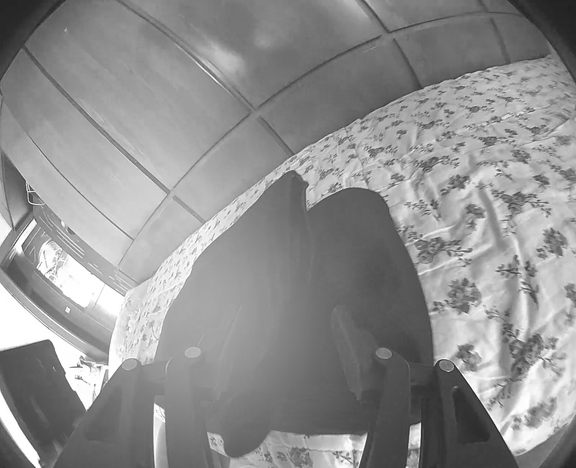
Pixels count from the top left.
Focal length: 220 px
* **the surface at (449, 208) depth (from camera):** 0.157 m
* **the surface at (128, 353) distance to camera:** 0.515 m
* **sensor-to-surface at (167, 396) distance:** 0.050 m
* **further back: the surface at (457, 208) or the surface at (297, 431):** the surface at (457, 208)
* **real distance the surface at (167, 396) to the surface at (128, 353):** 0.722 m
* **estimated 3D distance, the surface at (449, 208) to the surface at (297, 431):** 0.222 m
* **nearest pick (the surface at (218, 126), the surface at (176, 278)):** the surface at (218, 126)
